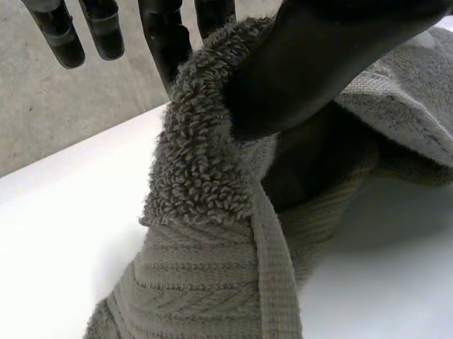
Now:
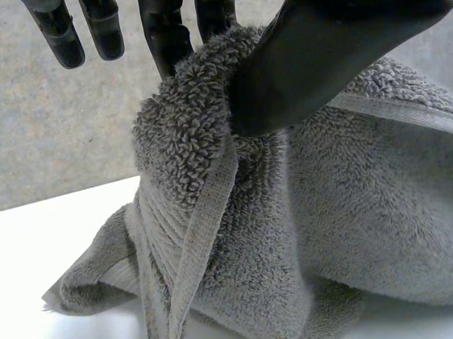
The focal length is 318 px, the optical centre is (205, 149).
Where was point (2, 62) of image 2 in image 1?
out of view
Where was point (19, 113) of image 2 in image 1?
out of view
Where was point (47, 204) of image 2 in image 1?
[0, 183]
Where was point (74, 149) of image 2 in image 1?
[15, 121]
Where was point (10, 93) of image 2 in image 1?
out of view
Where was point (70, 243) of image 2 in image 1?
[24, 218]
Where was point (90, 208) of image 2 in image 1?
[44, 179]
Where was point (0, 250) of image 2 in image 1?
out of view
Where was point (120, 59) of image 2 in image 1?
hidden
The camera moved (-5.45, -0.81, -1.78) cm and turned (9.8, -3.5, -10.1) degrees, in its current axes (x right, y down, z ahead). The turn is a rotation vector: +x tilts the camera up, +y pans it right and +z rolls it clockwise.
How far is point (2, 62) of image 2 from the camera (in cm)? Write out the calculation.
Match in image 1: out of view, so can't triangulate
Depth ~ 58.2 cm
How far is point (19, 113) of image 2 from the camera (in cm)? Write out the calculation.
Match in image 1: out of view, so can't triangulate
Depth ~ 60.7 cm
